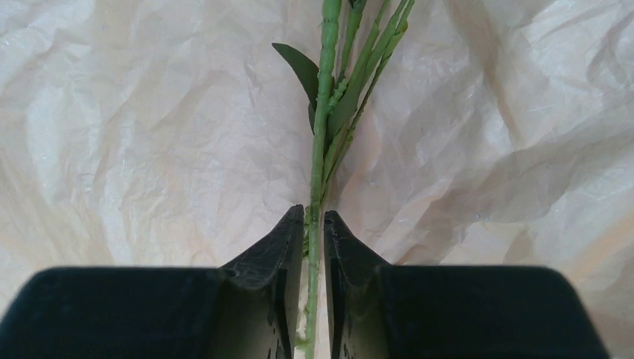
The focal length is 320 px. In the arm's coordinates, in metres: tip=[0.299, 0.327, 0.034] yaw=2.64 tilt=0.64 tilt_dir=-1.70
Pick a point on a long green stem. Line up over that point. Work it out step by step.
Long green stem: pixel (329, 37)
Going straight down, the gripper lands at: (313, 215)
Offset right in the picture: about 0.006 m
Offset up in the picture: about 0.077 m
Picture right, in the arm's axes = (cos(yaw), sin(yaw)) = (cos(2.64), sin(2.64)) = (-0.877, 0.481)
Picture up, in the arm's axes = (-sin(yaw), cos(yaw)) = (-0.481, -0.877)
Move = offset right * picture right + offset up * picture up = 0.006 * (-0.877, 0.481) + 0.077 * (-0.481, -0.877) = (-0.042, -0.065) m
Goal = tip + move = (0.299, 0.327) + (-0.042, -0.065) = (0.257, 0.262) m
Distance to move = sqrt((-0.042)^2 + (-0.065)^2) = 0.077 m
Already lined up (within 0.02 m)? 0.077 >= 0.02, so no
